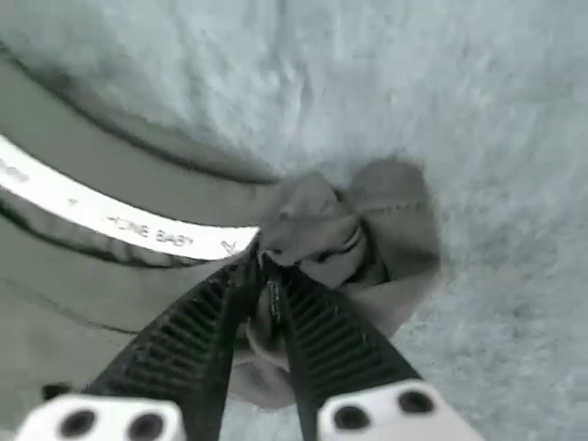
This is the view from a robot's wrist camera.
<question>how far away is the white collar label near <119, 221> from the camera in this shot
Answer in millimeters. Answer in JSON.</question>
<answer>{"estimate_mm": 127}</answer>
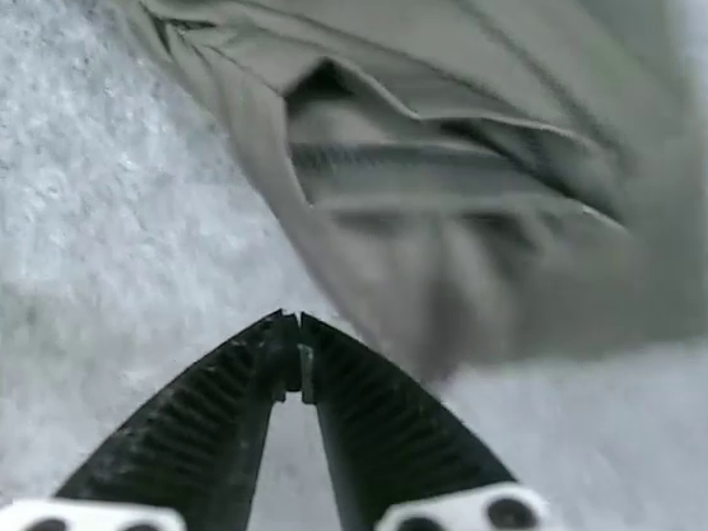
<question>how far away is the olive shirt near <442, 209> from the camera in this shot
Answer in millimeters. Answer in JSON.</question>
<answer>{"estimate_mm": 174}</answer>
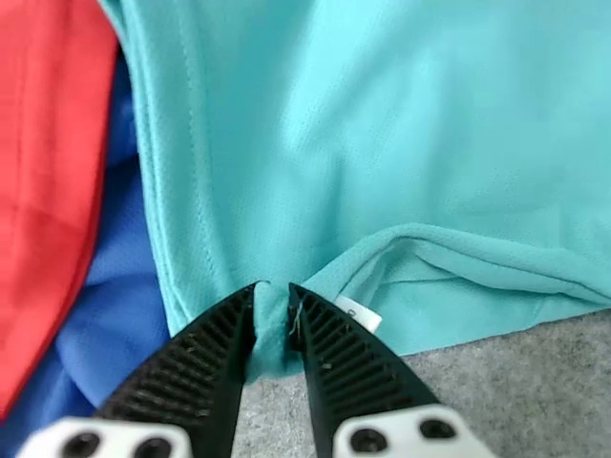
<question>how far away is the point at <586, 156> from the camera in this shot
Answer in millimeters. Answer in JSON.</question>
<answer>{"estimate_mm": 156}</answer>
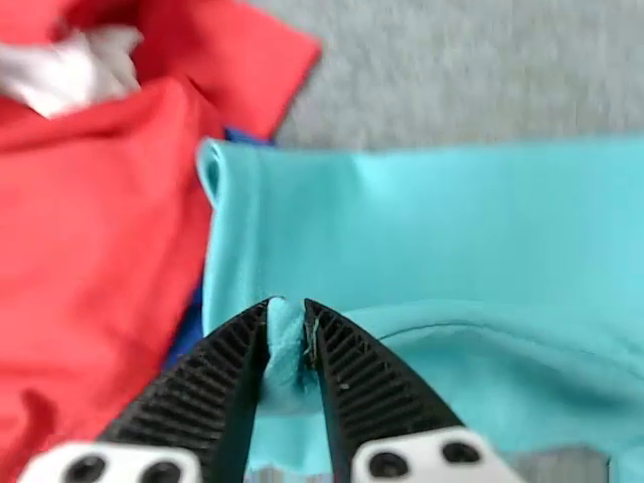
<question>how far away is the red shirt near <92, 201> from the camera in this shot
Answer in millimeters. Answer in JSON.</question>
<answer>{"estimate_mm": 166}</answer>
